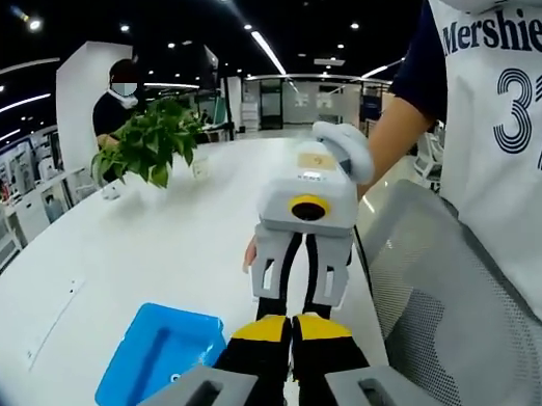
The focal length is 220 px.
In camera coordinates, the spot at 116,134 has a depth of 24.2in.
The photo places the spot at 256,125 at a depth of 230.3in.
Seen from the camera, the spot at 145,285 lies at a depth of 13.4in.
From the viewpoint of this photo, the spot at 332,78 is 207.4in away.
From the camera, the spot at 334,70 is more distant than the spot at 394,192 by 186.2in.
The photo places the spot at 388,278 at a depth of 12.2in.
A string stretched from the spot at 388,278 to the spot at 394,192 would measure 6.2in.
